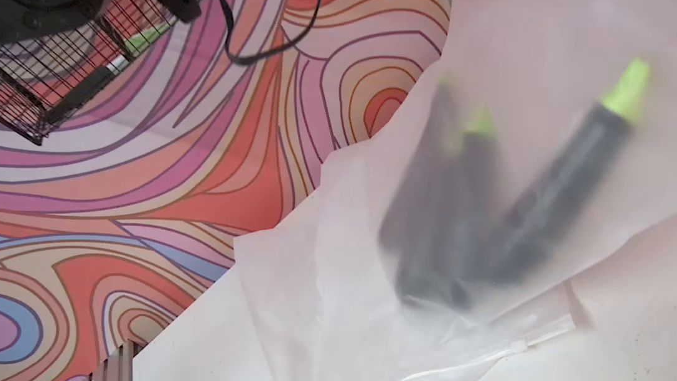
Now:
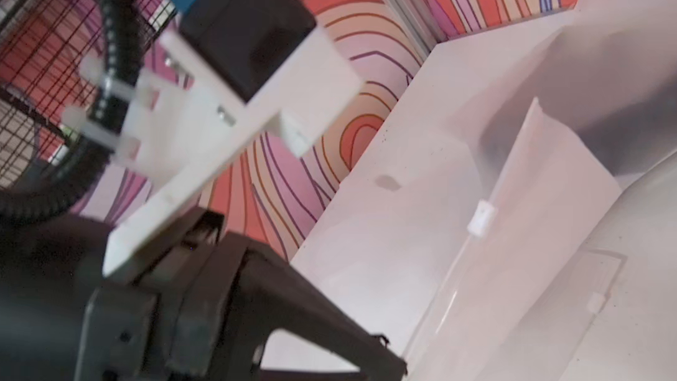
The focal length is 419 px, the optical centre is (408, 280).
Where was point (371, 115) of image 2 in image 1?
[398, 89]
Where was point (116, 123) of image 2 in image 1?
moved
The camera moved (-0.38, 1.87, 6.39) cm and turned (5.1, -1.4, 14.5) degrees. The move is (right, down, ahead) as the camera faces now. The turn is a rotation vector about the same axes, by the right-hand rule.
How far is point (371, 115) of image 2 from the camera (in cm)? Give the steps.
Same point in image 1: (398, 89)
Lens distortion: small, but non-square pixels can throw off triangulation
Estimated depth ~ 66.3 cm
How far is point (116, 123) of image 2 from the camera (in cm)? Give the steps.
Same point in image 1: it moved, so can't triangulate
Estimated depth ~ 12.8 cm
